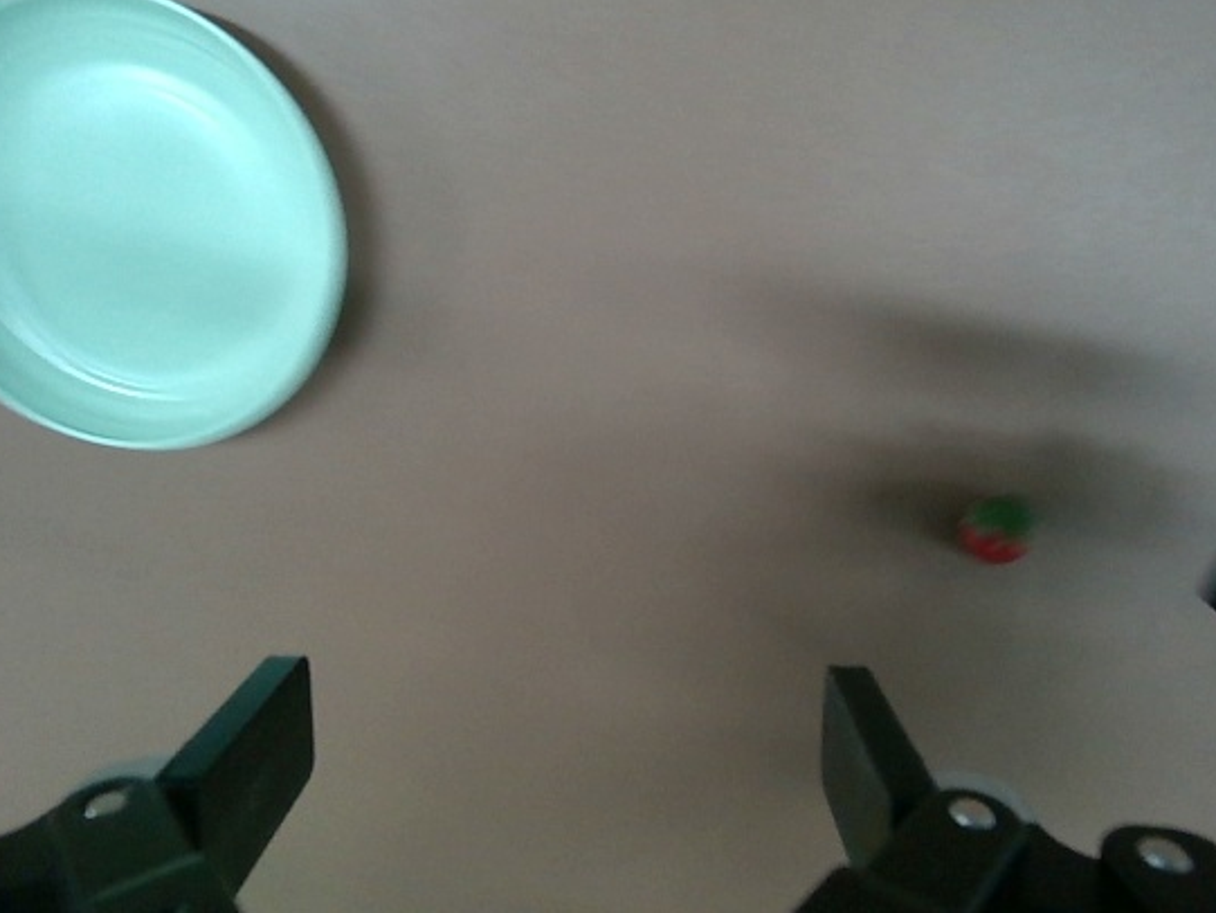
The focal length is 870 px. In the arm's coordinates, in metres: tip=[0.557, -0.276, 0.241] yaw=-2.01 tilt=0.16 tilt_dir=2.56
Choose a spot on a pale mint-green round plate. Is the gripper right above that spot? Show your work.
Pale mint-green round plate: pixel (124, 237)
Going straight down, the gripper lands at: (612, 385)
Error right in the image ≈ -0.218 m
Error up in the image ≈ 0.072 m
Image right, in the arm's axes = (cos(yaw), sin(yaw)) = (cos(-2.01), sin(-2.01)) = (-0.425, -0.905)
Image up, in the arm's axes = (-sin(yaw), cos(yaw)) = (0.905, -0.425)
Move = error right * image right + error up * image up = -0.218 * (-0.425, -0.905) + 0.072 * (0.905, -0.425) = (0.158, 0.167) m
New position = tip + move = (0.557, -0.276) + (0.158, 0.167) = (0.715, -0.109) m
Length of the move = sqrt(0.158^2 + 0.167^2) = 0.230 m
Lined up (within 0.02 m)? 0.230 >= 0.02, so no
